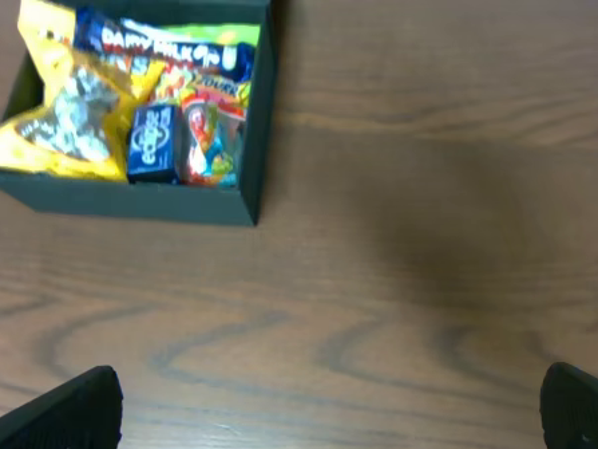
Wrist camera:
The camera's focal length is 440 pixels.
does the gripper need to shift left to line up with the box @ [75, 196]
yes
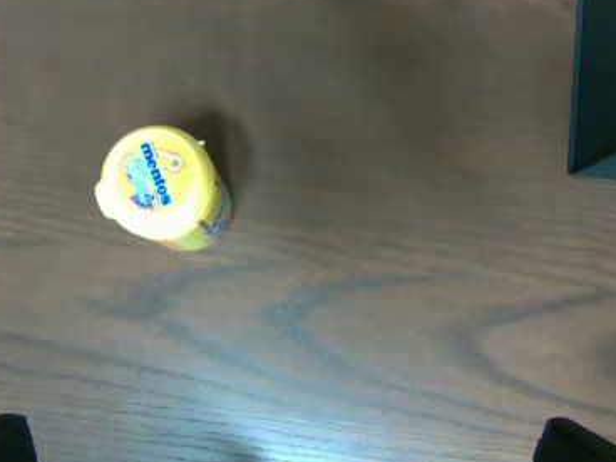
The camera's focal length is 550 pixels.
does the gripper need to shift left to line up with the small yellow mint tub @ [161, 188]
yes
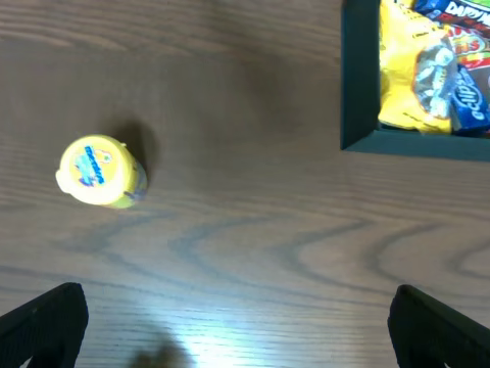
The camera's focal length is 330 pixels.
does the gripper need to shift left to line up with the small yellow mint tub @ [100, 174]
yes
